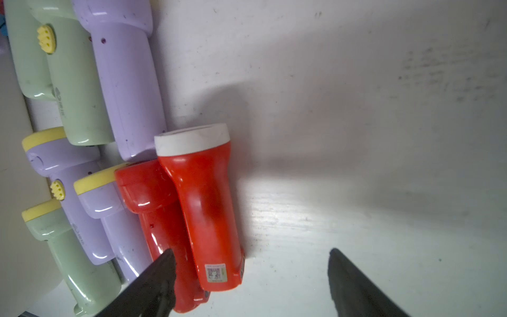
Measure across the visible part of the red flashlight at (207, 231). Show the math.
Actual size ≈ 11.4 cm
Edges: (190, 128), (217, 290)
Apparent size = sqrt((217 - 190)^2 + (290 - 128)^2) = 164 px
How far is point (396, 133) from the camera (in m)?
0.11
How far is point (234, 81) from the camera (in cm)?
13.2
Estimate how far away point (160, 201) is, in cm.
12.7
